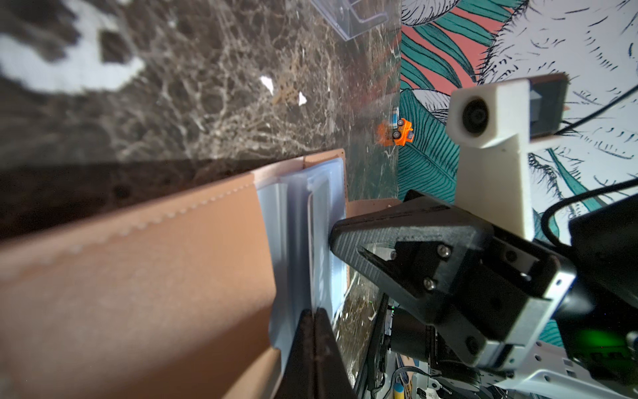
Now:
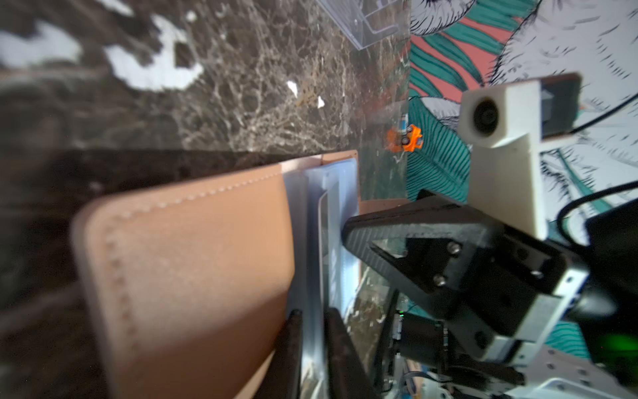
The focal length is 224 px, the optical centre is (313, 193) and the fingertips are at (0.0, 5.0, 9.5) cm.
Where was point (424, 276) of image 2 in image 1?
[414, 280]
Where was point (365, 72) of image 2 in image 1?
[352, 64]
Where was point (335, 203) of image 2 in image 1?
[321, 206]
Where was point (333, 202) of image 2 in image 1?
[319, 205]
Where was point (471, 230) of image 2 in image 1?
[461, 233]
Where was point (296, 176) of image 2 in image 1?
[273, 184]
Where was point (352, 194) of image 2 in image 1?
[339, 196]
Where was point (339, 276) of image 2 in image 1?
[327, 276]
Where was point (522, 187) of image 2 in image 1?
[510, 188]
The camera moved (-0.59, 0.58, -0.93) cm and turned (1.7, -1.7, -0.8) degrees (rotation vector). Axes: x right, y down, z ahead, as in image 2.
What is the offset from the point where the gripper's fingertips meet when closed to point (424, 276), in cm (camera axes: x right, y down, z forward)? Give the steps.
Match in image 1: (414, 280)
Lens distortion: small
Corrected for the turn = (414, 280) rotated by (-1.7, 1.7, 0.8) degrees = (422, 291)
Disparity in y = 291 - 276 = 15 px
Pixels from centre = 291 - 193 = 98 px
Depth = (focal length × move down - pixels from centre × move ahead) / disparity = (224 × 0.58 - 98 × (-0.93)) / 15 = (129.92 - (-91.14)) / 15 = 221.06 / 15 = 14.7 cm
Right of the camera ≈ 7.3 cm
Down from the camera ≈ 5.1 cm
From the fingertips = (right, down, depth) - fingertips = (7.3, 5.1, 14.7) - (0.0, 5.0, 9.5) = (7.3, 0.1, 5.2) cm
If I closed now, would that point be between the fingertips? no
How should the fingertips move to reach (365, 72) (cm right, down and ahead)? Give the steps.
Match in image 1: (352, 64)
Lens distortion: small
Corrected for the turn = (352, 64) rotated by (-1.7, 1.7, 0.8) degrees = (360, 73)
Disparity in x = 360 - 365 = -5 px, too small to triangulate
Depth by eye ≈ 20.1 cm
Right of the camera ≈ 4.6 cm
Down from the camera ≈ -10.2 cm
From the fingertips = (right, down, depth) - fingertips = (4.6, -10.2, 20.1) - (0.0, 5.0, 9.5) = (4.6, -15.2, 10.6) cm
If I closed now, would that point be between the fingertips? no
